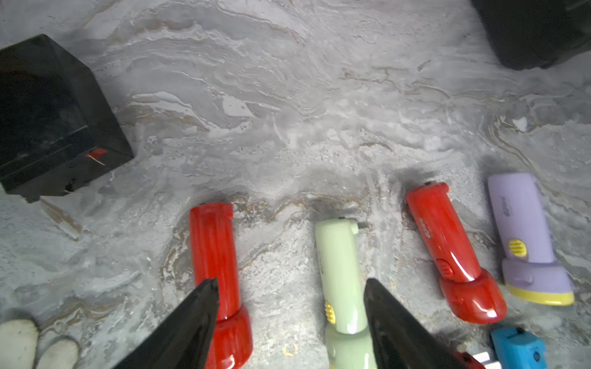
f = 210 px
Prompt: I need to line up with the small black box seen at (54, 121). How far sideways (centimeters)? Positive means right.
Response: -17.8

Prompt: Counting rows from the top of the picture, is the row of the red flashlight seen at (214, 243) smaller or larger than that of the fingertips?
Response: Smaller

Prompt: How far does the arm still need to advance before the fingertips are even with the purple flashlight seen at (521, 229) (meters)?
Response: 0.107

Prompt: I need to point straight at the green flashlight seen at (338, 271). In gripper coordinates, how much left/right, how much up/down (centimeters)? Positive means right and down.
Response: [4.2, 6.8]

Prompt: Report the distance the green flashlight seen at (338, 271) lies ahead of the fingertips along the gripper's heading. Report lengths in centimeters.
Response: 6.6

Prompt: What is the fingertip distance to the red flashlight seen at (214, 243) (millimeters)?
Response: 103

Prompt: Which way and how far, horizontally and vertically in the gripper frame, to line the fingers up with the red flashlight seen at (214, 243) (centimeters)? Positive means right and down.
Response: [-6.5, 3.9]

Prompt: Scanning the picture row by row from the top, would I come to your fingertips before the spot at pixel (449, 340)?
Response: Yes

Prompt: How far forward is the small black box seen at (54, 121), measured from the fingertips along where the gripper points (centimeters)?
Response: 9.3

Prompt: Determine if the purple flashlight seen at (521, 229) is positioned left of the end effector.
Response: No

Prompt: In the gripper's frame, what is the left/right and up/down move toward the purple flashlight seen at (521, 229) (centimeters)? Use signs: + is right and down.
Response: [24.3, 5.9]

